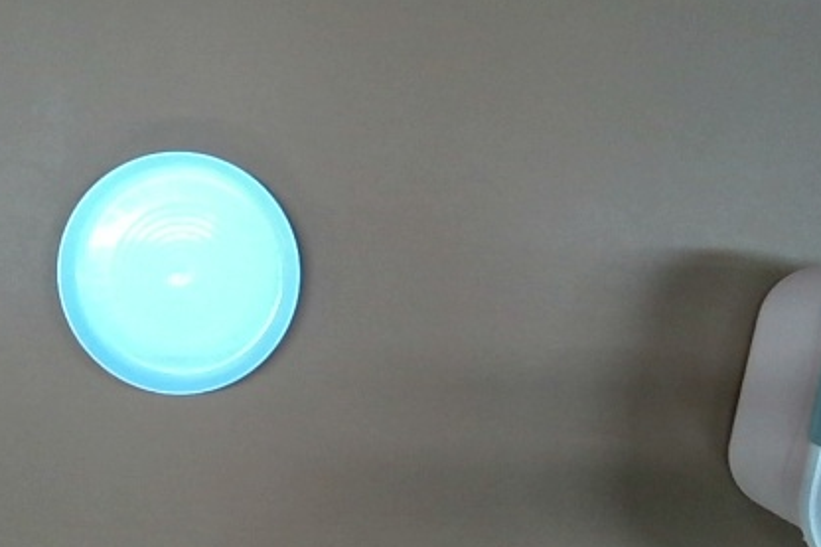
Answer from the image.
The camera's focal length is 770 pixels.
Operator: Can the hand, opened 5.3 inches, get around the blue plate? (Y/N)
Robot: N
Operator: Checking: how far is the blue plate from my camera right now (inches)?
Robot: about 23.4 inches
